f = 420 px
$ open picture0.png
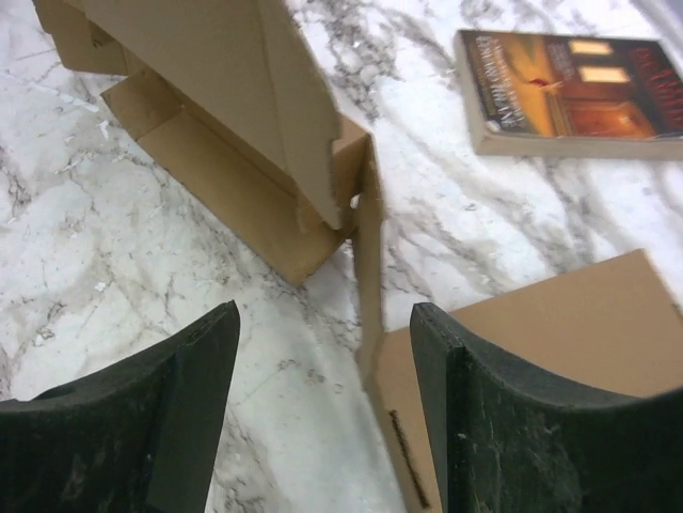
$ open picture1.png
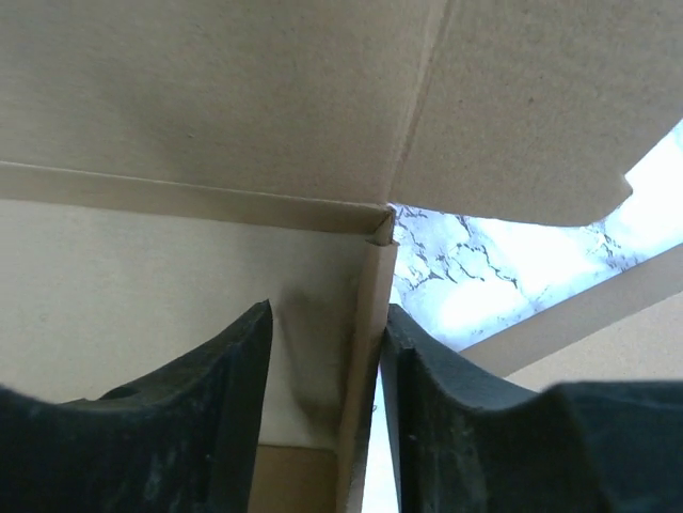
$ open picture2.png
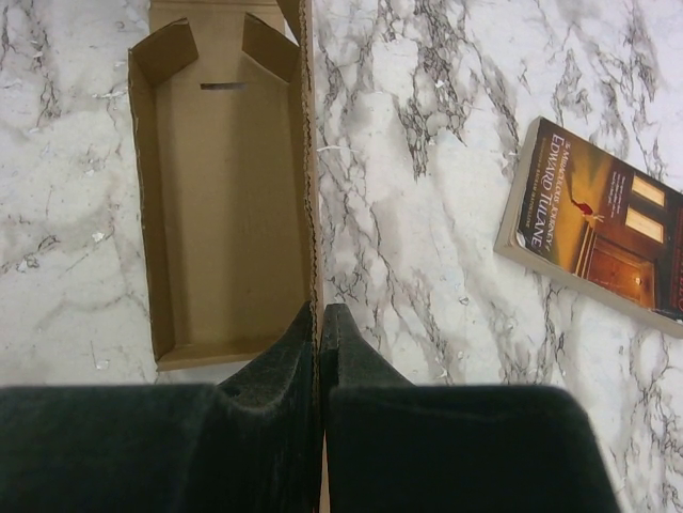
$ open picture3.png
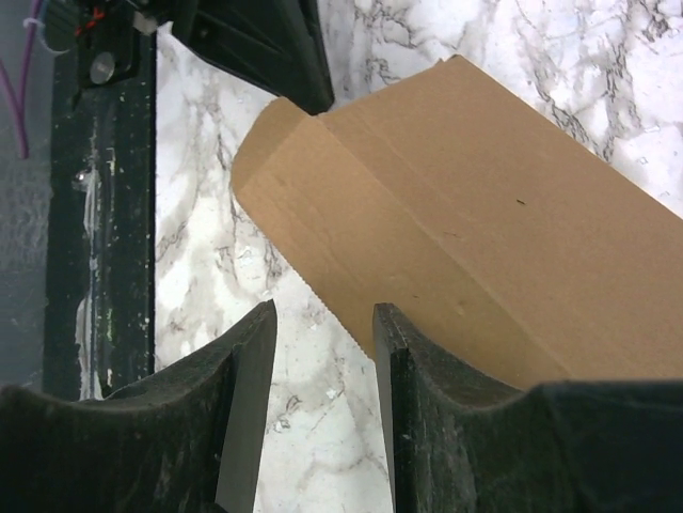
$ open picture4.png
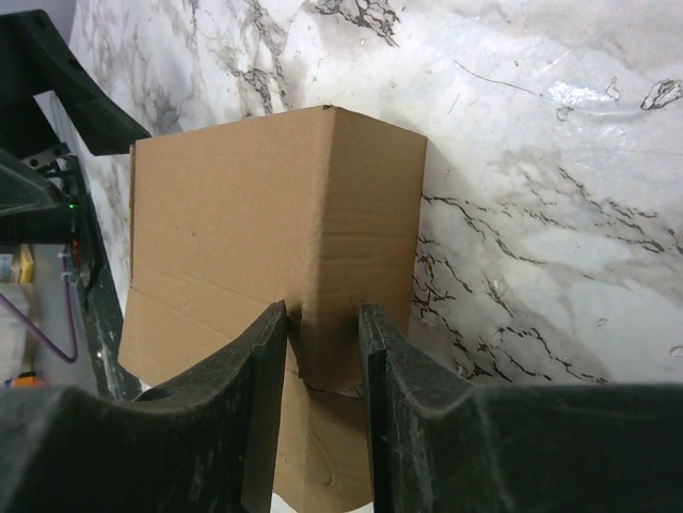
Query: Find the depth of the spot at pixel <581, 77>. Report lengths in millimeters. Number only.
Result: 125
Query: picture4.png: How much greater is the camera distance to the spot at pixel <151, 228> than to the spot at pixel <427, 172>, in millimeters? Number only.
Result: 70
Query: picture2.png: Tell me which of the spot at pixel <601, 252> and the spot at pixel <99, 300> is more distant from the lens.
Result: spot at pixel <601, 252>
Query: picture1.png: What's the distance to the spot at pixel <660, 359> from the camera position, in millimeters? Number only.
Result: 176
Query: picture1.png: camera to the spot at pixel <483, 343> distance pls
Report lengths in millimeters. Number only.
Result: 199
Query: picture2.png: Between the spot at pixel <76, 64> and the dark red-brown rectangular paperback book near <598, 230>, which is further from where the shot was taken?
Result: dark red-brown rectangular paperback book near <598, 230>
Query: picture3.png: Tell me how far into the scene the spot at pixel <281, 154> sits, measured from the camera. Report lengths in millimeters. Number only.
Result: 172
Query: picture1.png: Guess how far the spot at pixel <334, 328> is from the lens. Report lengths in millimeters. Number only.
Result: 168
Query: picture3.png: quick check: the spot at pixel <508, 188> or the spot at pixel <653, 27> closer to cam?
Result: spot at pixel <508, 188>
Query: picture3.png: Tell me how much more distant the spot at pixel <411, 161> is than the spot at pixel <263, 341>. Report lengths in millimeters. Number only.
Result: 41
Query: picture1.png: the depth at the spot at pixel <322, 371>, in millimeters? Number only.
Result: 172
